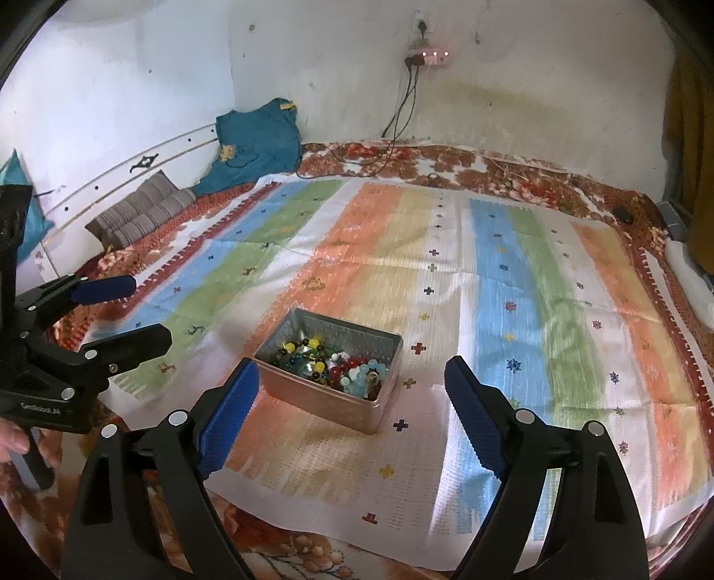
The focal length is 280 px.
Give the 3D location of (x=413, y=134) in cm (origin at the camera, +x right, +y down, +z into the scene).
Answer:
(23.4, -64.0, 96.6)

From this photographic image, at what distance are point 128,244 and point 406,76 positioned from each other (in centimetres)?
113.7

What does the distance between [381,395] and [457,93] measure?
1.069 meters

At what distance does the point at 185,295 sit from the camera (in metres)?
0.446

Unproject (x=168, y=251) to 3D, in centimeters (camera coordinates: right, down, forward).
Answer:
(-48.3, -10.3, 58.2)

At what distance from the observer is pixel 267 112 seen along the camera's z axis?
1027mm

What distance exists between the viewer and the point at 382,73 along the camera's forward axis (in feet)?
2.719

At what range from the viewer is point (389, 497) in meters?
0.197

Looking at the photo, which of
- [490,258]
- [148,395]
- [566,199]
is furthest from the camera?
[566,199]

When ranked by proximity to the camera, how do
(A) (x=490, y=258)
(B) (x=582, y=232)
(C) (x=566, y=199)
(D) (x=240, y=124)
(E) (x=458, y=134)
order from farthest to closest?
(D) (x=240, y=124), (E) (x=458, y=134), (C) (x=566, y=199), (B) (x=582, y=232), (A) (x=490, y=258)

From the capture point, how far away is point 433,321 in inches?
15.04

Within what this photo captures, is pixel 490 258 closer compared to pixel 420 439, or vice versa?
pixel 420 439

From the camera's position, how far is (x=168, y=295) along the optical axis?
1.466ft

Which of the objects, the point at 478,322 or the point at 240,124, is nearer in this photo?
the point at 478,322

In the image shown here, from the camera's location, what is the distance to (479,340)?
35.1cm

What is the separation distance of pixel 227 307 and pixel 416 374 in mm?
311

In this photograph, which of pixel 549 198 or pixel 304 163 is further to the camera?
pixel 304 163

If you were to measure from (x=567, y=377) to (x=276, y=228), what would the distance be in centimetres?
64.1

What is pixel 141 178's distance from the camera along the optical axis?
745mm

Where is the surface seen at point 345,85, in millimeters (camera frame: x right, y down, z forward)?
(-44, -862, 912)

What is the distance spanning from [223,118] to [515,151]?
4.282 ft

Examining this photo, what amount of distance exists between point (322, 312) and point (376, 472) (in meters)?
0.247

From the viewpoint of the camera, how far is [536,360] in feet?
1.030
